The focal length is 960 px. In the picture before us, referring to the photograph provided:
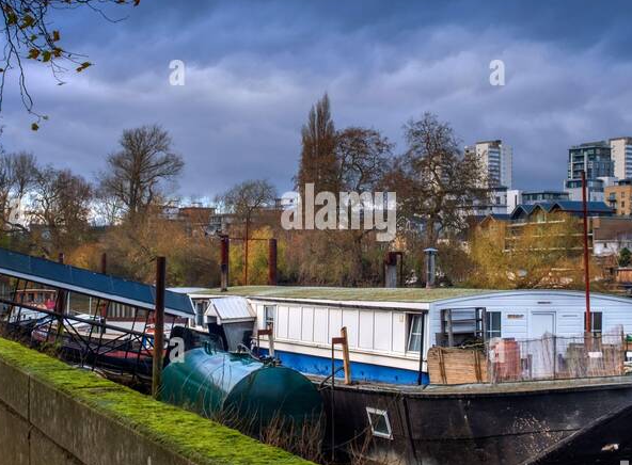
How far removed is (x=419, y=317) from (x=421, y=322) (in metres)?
0.14

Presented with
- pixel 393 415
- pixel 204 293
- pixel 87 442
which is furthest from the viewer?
pixel 204 293

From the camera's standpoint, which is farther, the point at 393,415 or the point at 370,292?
the point at 370,292

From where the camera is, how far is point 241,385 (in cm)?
1649

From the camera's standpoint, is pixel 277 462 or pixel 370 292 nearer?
pixel 277 462

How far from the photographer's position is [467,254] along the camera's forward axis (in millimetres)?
63609

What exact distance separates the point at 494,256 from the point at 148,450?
6134 cm

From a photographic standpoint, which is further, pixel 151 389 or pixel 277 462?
pixel 151 389

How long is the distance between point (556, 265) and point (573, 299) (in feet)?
149

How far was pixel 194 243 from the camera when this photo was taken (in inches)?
2810

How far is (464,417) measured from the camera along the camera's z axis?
18504 mm

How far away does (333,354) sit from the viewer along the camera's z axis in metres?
21.6

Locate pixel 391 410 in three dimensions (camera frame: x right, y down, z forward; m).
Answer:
(1.57, 3.69, 19.77)

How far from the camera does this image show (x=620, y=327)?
22572mm

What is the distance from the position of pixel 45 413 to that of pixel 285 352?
1878 cm

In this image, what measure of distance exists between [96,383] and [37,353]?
298 cm

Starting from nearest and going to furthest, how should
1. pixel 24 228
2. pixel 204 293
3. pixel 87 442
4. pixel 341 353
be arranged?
1. pixel 87 442
2. pixel 341 353
3. pixel 204 293
4. pixel 24 228

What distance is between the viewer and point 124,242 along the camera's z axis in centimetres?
7017

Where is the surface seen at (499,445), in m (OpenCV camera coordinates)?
(3.55, 4.13, 18.39)

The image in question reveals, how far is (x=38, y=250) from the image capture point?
66210mm

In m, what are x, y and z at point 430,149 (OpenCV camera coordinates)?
(7.34, -5.26, 61.26)

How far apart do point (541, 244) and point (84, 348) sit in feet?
164

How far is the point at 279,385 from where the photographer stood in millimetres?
17005
